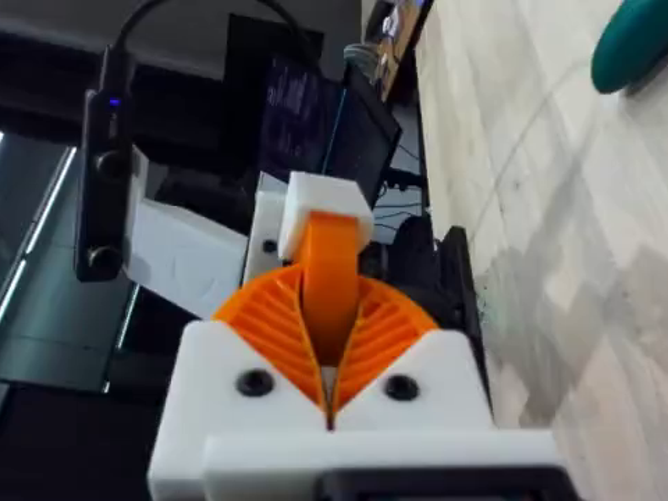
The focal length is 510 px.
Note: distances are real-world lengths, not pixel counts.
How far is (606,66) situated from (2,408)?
190.2cm

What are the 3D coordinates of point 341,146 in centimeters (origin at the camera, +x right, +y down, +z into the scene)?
(1.6, -23.1, 112.9)

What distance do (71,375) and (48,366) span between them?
0.147m

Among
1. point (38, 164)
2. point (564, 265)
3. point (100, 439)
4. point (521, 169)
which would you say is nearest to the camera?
point (564, 265)

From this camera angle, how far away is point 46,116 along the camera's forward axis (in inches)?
115.09

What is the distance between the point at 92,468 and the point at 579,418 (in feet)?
5.616

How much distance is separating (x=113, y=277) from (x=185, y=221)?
6.7 centimetres

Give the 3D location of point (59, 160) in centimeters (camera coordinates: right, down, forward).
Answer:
(-186.8, -61.1, 338.8)

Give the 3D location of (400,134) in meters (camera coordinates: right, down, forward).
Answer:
(0.119, -0.210, 0.920)

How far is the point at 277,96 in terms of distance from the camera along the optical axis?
116.7cm

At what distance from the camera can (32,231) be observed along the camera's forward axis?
3193mm

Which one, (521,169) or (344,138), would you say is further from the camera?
(344,138)

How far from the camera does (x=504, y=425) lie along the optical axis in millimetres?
359

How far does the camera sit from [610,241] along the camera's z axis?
0.289m

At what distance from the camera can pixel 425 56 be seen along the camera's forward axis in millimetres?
742

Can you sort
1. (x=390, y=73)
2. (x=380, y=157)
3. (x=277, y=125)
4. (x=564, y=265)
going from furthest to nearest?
(x=390, y=73) → (x=277, y=125) → (x=380, y=157) → (x=564, y=265)

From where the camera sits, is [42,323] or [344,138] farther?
[42,323]

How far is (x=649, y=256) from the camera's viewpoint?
0.259 metres

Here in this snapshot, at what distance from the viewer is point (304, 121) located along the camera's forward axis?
1.171m

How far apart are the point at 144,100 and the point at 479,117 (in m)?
3.036

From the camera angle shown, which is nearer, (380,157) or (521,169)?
(521,169)

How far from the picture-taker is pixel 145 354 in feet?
11.338

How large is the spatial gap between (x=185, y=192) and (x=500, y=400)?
0.266 meters
